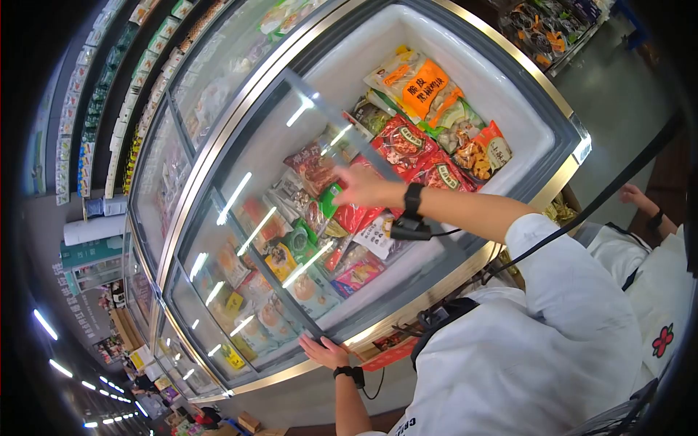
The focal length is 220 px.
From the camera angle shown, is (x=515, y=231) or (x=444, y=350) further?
(x=444, y=350)

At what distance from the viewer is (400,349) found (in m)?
0.656

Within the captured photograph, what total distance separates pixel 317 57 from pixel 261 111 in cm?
23.2

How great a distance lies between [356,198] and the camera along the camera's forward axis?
1.236 ft

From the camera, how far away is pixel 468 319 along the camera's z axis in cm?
35.4

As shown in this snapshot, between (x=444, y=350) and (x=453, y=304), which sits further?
(x=453, y=304)

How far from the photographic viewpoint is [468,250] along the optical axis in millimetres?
469

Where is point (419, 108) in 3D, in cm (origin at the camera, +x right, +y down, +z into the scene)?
(20.8, -41.1, 71.0)

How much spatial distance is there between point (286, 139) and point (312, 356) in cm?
76.8

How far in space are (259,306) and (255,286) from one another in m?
0.192

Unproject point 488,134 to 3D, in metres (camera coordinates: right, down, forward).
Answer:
(0.477, -0.329, 0.688)

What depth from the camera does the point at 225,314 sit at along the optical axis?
39.82 inches

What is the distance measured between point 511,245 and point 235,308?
135.1 centimetres

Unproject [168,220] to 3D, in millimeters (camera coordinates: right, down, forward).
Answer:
(-1167, -13, 979)

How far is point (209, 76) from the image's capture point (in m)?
1.447

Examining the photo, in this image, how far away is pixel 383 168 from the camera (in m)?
0.498

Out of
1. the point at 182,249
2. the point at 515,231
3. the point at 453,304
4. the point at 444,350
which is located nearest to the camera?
the point at 515,231

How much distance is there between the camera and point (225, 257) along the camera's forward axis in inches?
40.32

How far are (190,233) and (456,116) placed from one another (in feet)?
3.824

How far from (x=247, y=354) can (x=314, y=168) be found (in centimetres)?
108.4

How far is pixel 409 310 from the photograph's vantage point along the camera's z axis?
51.5cm

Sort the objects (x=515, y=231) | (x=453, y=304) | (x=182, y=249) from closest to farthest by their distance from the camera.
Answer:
(x=515, y=231)
(x=453, y=304)
(x=182, y=249)

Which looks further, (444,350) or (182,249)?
(182,249)
